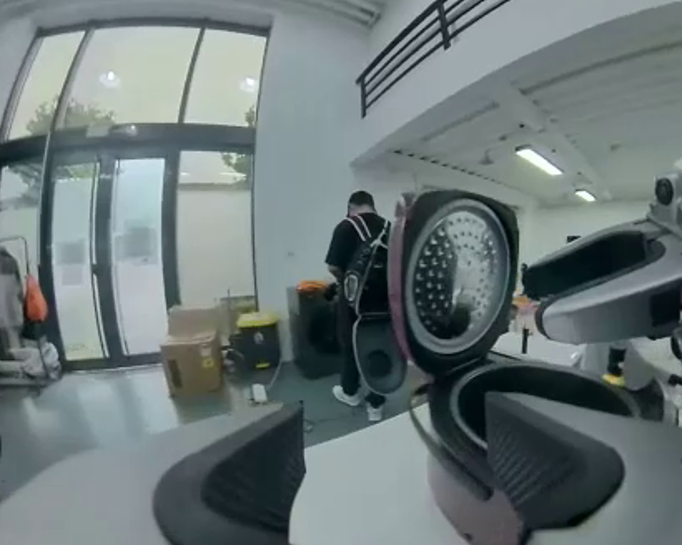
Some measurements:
- Which is farther out, the spot at pixel x=390, y=170 or the spot at pixel x=544, y=200? Tell me briefly.
- That would be the spot at pixel x=544, y=200.
- Do you have the lid in sight? (Y/N)
- Y
